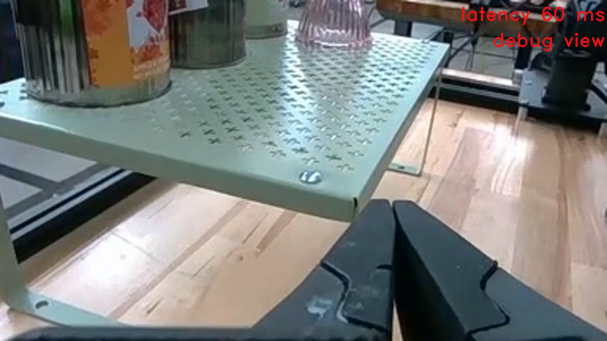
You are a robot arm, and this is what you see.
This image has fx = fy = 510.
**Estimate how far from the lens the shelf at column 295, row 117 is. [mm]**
268

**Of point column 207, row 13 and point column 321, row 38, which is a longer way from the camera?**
point column 321, row 38

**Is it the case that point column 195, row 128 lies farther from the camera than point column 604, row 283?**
No.

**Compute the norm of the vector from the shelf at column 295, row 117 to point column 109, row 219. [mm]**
219

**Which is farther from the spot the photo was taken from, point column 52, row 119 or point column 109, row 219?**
point column 109, row 219

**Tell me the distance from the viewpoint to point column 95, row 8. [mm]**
250

